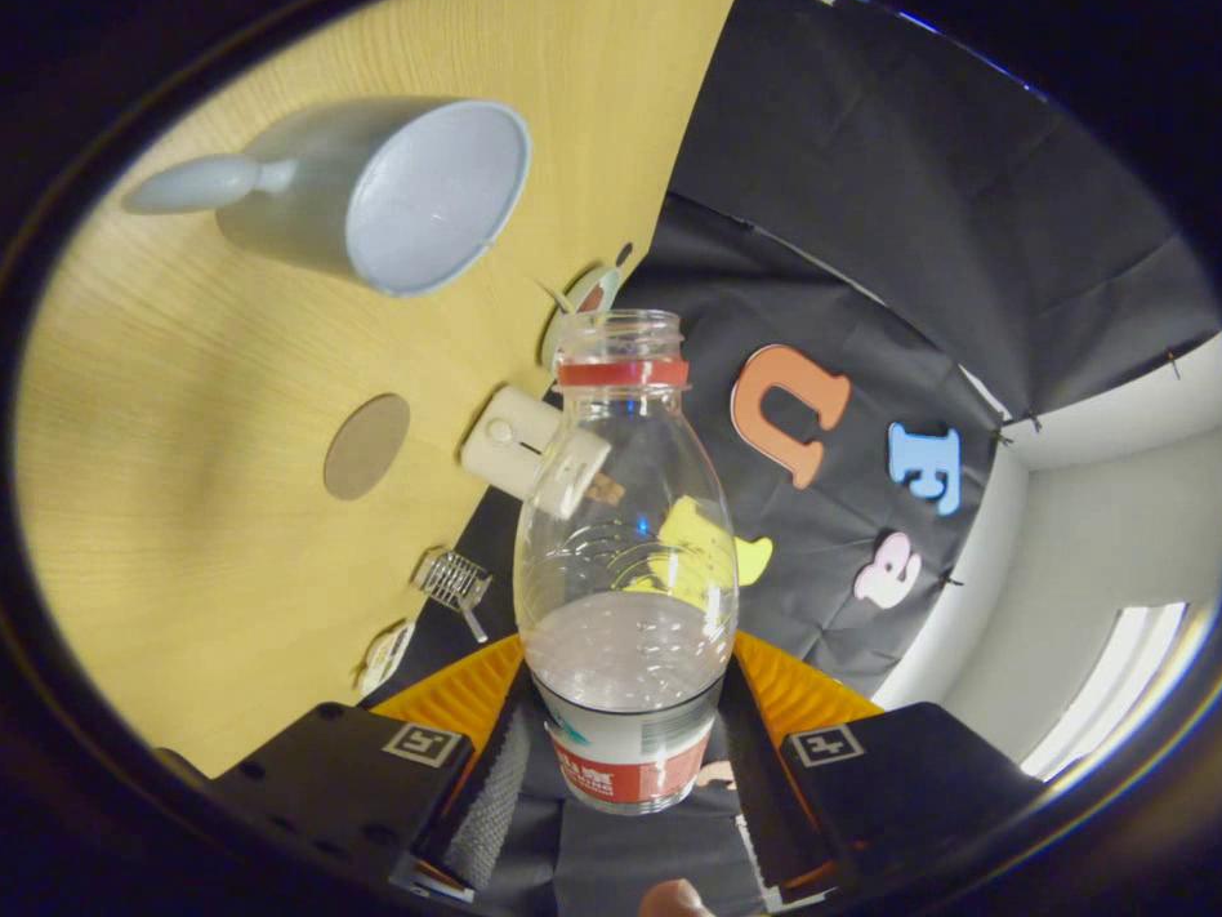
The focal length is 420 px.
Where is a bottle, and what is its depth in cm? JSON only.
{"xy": [624, 553], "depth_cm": 9.7}
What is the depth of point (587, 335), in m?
0.097
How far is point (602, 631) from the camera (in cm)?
9.8
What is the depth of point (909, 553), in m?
1.038
